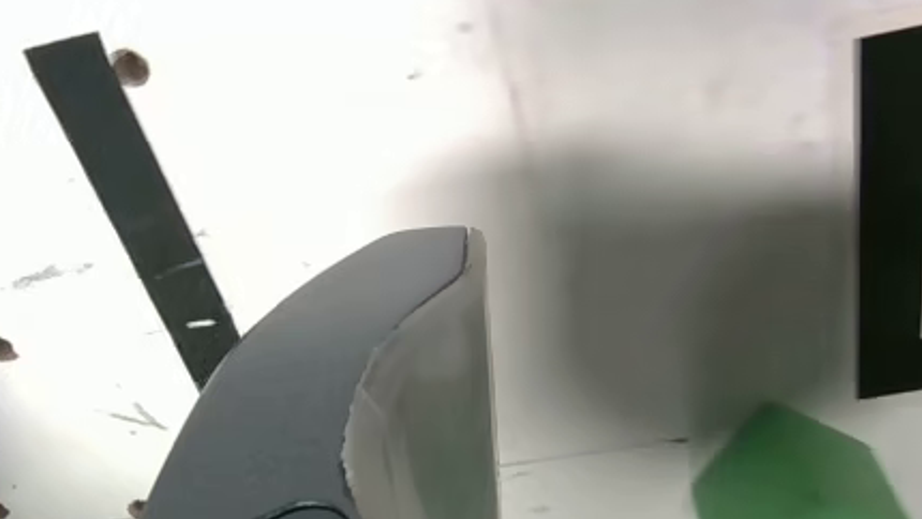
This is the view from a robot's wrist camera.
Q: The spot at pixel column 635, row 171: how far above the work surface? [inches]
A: It's 0.0 inches up.
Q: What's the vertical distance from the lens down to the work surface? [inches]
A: The camera is at 7.8 inches.
